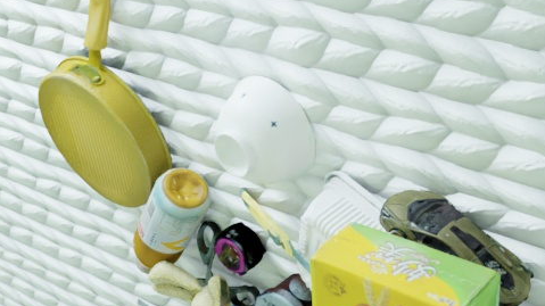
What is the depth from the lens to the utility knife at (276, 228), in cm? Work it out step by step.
Edges: (241, 193), (310, 269)
Actual size across the line of sight ≈ 10.9 cm
Size in the image = √((310 - 241)² + (269 - 193)²) = 103 px
Focal length ≈ 1040 px
Depth = focal length · actual size / size in the image = 1040 · 10.9 / 103 = 110.1 cm
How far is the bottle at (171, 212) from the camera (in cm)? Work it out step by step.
Edges: (194, 172), (144, 268)
Actual size across the line of sight ≈ 13.2 cm
Size in the image = √((194 - 144)² + (268 - 172)²) = 108 px
Depth = focal length · actual size / size in the image = 1040 · 13.2 / 108 = 127.1 cm
